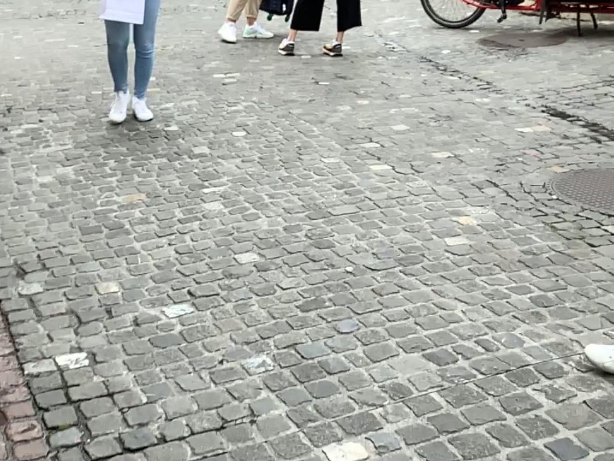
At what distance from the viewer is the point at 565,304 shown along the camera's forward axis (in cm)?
340

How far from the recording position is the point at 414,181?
471 centimetres

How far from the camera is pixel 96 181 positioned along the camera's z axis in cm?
479

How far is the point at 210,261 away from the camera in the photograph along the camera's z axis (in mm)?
3817

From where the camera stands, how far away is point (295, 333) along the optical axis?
3.23 meters

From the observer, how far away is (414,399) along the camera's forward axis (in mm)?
2825

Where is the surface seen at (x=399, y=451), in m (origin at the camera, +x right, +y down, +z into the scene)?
(0.24, 0.56, 2.59)

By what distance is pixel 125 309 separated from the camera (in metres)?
3.45

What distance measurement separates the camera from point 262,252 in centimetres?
389

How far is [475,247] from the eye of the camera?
12.8 ft
